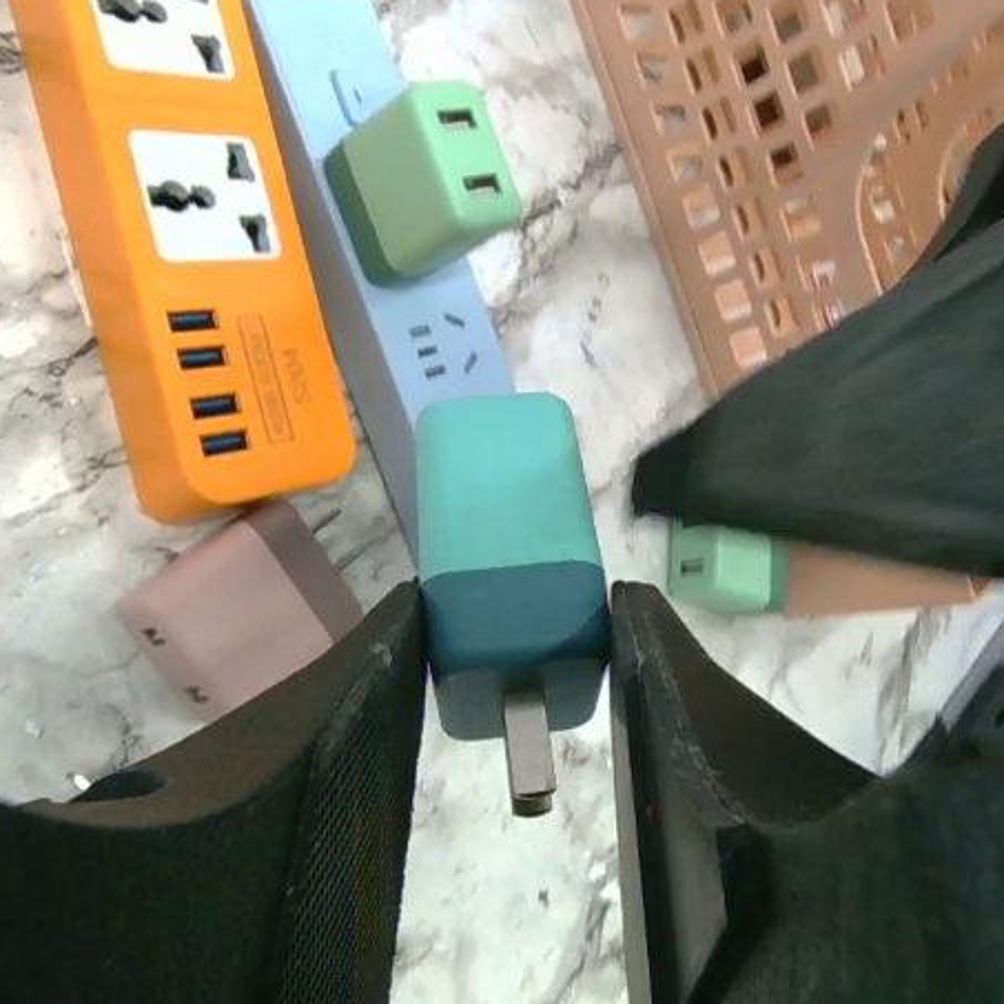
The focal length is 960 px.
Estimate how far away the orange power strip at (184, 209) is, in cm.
24.2
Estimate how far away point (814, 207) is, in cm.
37.4
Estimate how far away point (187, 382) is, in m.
0.232
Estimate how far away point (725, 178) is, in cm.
39.3
